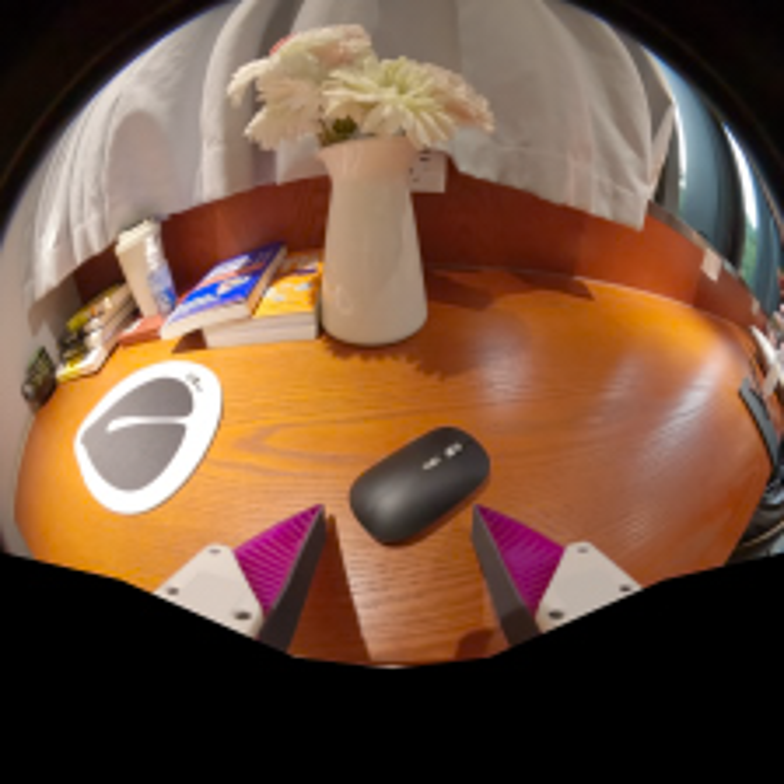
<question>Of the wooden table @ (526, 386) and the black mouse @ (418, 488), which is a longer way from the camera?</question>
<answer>The wooden table</answer>
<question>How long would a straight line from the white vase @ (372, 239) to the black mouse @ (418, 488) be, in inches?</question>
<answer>9 in</answer>
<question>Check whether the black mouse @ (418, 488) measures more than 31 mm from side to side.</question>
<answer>Yes</answer>
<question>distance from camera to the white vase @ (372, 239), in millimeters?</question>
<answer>271 mm</answer>
